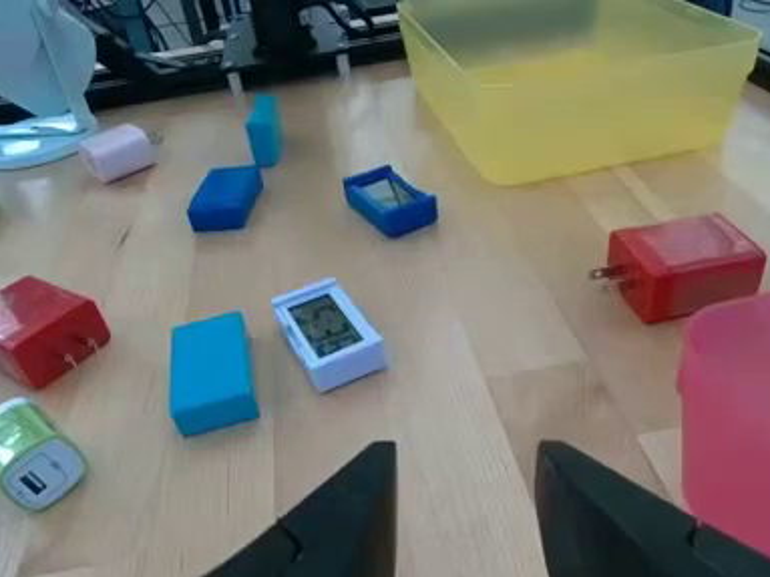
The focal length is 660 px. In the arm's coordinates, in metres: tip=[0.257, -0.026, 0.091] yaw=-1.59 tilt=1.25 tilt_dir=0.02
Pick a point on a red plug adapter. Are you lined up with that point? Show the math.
Red plug adapter: pixel (686, 262)
Going straight down, the gripper lands: below the image
Offset right in the image ≈ 0.103 m
Offset up in the image ≈ 0.182 m
Image right, in the arm's axes = (cos(yaw), sin(yaw)) = (cos(-1.59), sin(-1.59)) = (-0.019, -1.000)
Image up, in the arm's axes = (-sin(yaw), cos(yaw)) = (1.000, -0.019)
Move = offset right * image right + offset up * image up = 0.103 * (-0.019, -1.000) + 0.182 * (1.000, -0.019) = (0.180, -0.106) m
Target = tip + move = (0.257, -0.026) + (0.180, -0.106) = (0.437, -0.132) m
Distance to move = sqrt(0.180^2 + (-0.106)^2) = 0.209 m
Lined up (within 0.02 m)? 0.209 >= 0.02, so no
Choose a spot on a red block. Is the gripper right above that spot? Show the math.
Red block: pixel (35, 328)
Going straight down, the gripper lands: below the image
Offset right in the image ≈ -0.199 m
Offset up in the image ≈ 0.174 m
Image right, in the arm's axes = (cos(yaw), sin(yaw)) = (cos(-1.59), sin(-1.59)) = (-0.019, -1.000)
Image up, in the arm's axes = (-sin(yaw), cos(yaw)) = (1.000, -0.019)
Move = offset right * image right + offset up * image up = -0.199 * (-0.019, -1.000) + 0.174 * (1.000, -0.019) = (0.178, 0.196) m
Target = tip + move = (0.257, -0.026) + (0.178, 0.196) = (0.435, 0.170) m
Distance to move = sqrt(0.178^2 + 0.196^2) = 0.265 m
Lined up (within 0.02 m)? 0.265 >= 0.02, so no
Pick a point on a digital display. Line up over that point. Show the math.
Digital display: pixel (320, 318)
Going straight down, the gripper lands: below the image
Offset right in the image ≈ -0.065 m
Offset up in the image ≈ 0.180 m
Image right, in the arm's axes = (cos(yaw), sin(yaw)) = (cos(-1.59), sin(-1.59)) = (-0.019, -1.000)
Image up, in the arm's axes = (-sin(yaw), cos(yaw)) = (1.000, -0.019)
Move = offset right * image right + offset up * image up = -0.065 * (-0.019, -1.000) + 0.180 * (1.000, -0.019) = (0.181, 0.062) m
Target = tip + move = (0.257, -0.026) + (0.181, 0.062) = (0.438, 0.036) m
Distance to move = sqrt(0.181^2 + 0.062^2) = 0.191 m
Lined up before moving (within 0.02 m)? 0.191 >= 0.02, so no
